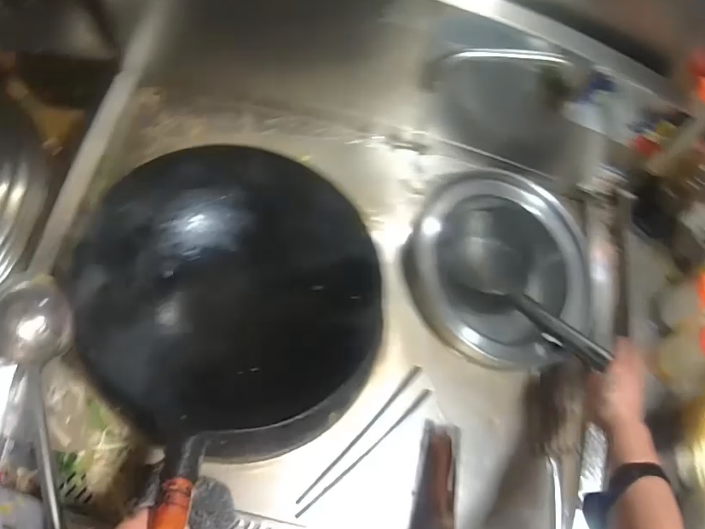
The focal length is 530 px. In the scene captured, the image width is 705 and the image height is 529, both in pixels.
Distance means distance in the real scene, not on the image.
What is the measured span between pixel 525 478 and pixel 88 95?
108.2 centimetres

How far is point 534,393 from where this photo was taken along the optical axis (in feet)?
2.438

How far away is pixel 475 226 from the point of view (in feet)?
2.731

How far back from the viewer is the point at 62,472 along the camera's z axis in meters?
0.559

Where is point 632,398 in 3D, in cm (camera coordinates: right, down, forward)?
(32.0, 13.7, 51.4)

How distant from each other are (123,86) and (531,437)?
2.761 feet

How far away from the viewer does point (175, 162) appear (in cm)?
62.8

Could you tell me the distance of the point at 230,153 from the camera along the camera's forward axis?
657 mm

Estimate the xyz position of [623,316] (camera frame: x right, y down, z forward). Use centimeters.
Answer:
(43.8, 7.3, 75.9)

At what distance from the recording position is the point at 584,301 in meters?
0.795

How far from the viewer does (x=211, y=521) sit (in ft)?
1.870

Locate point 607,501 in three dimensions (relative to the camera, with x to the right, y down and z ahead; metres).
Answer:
(0.274, 0.227, 0.453)

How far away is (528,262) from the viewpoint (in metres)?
0.825

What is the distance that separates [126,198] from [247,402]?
0.944 feet

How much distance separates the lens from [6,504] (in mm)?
487
